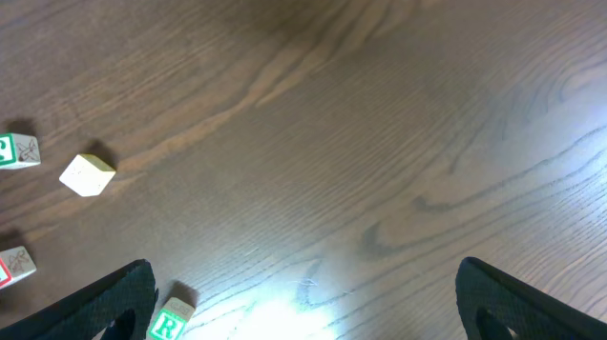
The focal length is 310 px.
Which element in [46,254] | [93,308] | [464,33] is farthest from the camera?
[464,33]

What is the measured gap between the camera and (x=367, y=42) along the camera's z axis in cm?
35.2

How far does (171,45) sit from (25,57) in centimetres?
15.2

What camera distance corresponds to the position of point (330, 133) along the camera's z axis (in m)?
0.347

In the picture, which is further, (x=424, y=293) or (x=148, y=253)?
(x=424, y=293)

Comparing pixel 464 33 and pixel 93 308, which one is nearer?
pixel 93 308

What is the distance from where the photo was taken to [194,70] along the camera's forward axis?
33.6 cm

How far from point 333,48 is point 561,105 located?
11.09 inches

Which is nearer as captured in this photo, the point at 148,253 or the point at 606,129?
the point at 148,253

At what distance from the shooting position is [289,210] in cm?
34.2

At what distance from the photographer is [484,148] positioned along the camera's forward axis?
14.18 inches

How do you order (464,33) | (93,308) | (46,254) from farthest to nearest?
(464,33)
(46,254)
(93,308)

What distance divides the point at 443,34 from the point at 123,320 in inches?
15.80

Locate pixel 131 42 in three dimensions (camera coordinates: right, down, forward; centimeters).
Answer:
(-18.7, -13.9, 33.1)

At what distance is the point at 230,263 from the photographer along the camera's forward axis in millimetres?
335

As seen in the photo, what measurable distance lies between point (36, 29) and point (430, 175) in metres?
0.459

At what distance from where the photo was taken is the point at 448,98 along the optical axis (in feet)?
1.175

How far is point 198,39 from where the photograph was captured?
1.106ft

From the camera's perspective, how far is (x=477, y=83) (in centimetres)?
36.1

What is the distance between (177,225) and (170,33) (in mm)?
209

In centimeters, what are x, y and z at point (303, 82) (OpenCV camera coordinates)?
(0.1, -9.8, 34.6)

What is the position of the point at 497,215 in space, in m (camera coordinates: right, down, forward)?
(0.226, 0.053, 0.360)

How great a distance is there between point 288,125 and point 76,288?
28.4cm
